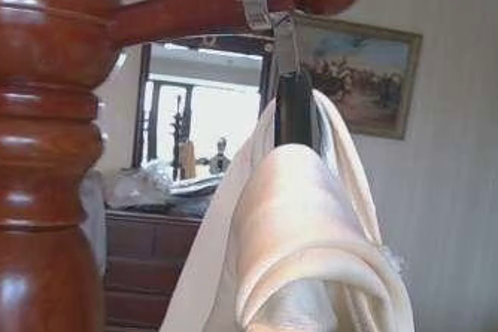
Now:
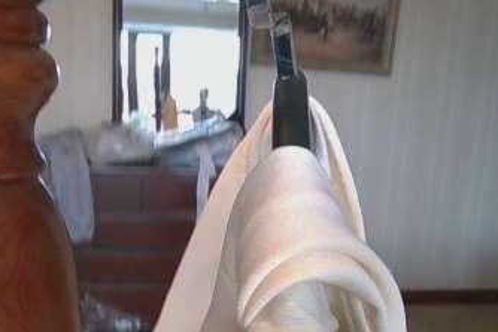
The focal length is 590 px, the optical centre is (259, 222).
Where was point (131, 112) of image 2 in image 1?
[150, 159]
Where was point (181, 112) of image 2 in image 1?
[198, 161]
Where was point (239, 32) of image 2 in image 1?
[260, 89]
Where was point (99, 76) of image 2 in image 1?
[122, 124]
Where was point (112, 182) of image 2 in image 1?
[126, 226]
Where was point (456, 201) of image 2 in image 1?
[464, 266]
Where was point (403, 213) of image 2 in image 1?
[410, 275]
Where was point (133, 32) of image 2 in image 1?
[158, 82]
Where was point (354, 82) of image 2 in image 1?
[368, 144]
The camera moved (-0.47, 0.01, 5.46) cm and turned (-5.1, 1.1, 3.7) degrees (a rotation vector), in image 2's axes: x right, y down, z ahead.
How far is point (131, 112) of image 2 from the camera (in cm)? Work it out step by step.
Match in image 1: (150, 159)
Lens distortion: small
Without the rotation = (150, 159) rotated by (5.1, -1.1, -3.7) degrees = (131, 113)
Shift in y = 113 - 112 = 1 px, too small to triangulate
Estimated depth: about 314.4 cm
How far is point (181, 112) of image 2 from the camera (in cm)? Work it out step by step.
Match in image 1: (198, 161)
Lens distortion: small
Without the rotation = (198, 161) rotated by (5.1, -1.1, -3.7) degrees = (180, 112)
Shift in x = 180 - 181 = -1 px, too small to triangulate
Estimated depth: about 318.6 cm
